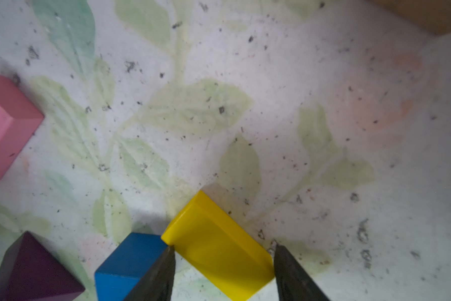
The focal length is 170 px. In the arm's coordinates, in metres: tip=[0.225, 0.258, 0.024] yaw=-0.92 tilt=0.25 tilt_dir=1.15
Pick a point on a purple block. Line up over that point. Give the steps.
Purple block: at (33, 277)
Going straight down, the gripper lands at: (223, 255)
Offset right in the picture ~ -0.124 m
Offset up in the picture ~ -0.024 m
Picture right, in the arm's axes = (cos(yaw), sin(yaw)) = (cos(-0.92), sin(-0.92)) = (0.606, -0.796)
Picture up, in the arm's axes = (-sin(yaw), cos(yaw)) = (0.796, 0.606)
Move = offset right * picture right + offset up * picture up = -0.124 * (0.606, -0.796) + (-0.024) * (0.796, 0.606) = (-0.094, 0.084) m
Target = tip + move = (0.225, 0.258) + (-0.094, 0.084) = (0.131, 0.342) m
Distance to move = sqrt((-0.094)**2 + 0.084**2) = 0.126 m
Lined up before the move (within 0.02 m)? 0.126 >= 0.02, so no
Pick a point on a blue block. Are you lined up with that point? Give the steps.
Blue block: at (135, 255)
Going straight down, the gripper lands at: (223, 255)
Offset right in the picture ~ -0.050 m
Offset up in the picture ~ -0.002 m
Picture right, in the arm's axes = (cos(yaw), sin(yaw)) = (cos(-0.92), sin(-0.92)) = (0.606, -0.796)
Picture up, in the arm's axes = (-sin(yaw), cos(yaw)) = (0.796, 0.606)
Move = offset right * picture right + offset up * picture up = -0.050 * (0.606, -0.796) + (-0.002) * (0.796, 0.606) = (-0.032, 0.039) m
Target = tip + move = (0.225, 0.258) + (-0.032, 0.039) = (0.193, 0.297) m
Distance to move = sqrt((-0.032)**2 + 0.039**2) = 0.050 m
Lined up (within 0.02 m)? 0.050 >= 0.02, so no
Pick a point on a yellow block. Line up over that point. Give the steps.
Yellow block: at (210, 240)
Going straight down, the gripper lands at: (223, 255)
Offset right in the picture ~ -0.006 m
Offset up in the picture ~ 0.011 m
Picture right, in the arm's axes = (cos(yaw), sin(yaw)) = (cos(-0.92), sin(-0.92)) = (0.606, -0.796)
Picture up, in the arm's axes = (-sin(yaw), cos(yaw)) = (0.796, 0.606)
Move = offset right * picture right + offset up * picture up = -0.006 * (0.606, -0.796) + 0.011 * (0.796, 0.606) = (0.005, 0.011) m
Target = tip + move = (0.225, 0.258) + (0.005, 0.011) = (0.230, 0.269) m
Distance to move = sqrt(0.005**2 + 0.011**2) = 0.012 m
Lined up before the move (within 0.02 m)? 0.012 < 0.02, so yes
